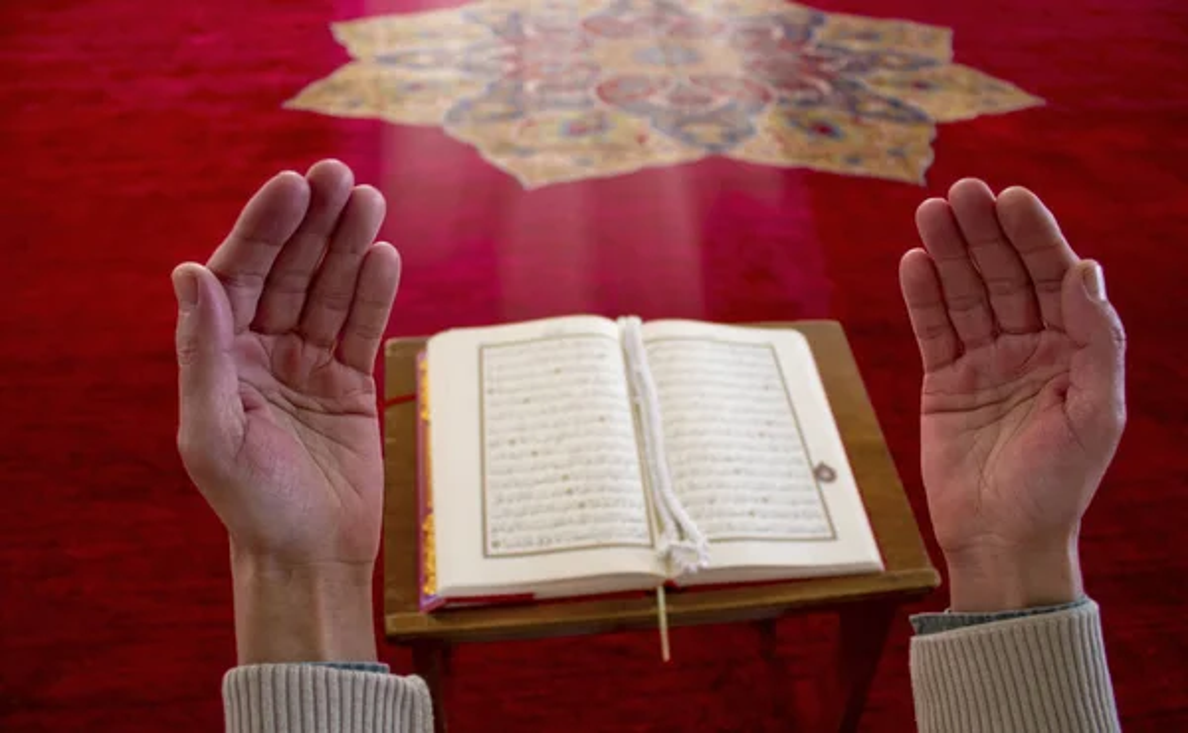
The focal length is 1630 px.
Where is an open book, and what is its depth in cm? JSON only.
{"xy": [628, 460], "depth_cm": 106.5}
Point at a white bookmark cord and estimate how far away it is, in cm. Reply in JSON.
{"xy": [656, 460], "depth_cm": 106.7}
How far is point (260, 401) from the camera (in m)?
0.964
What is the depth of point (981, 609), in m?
0.976
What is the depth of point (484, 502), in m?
1.053
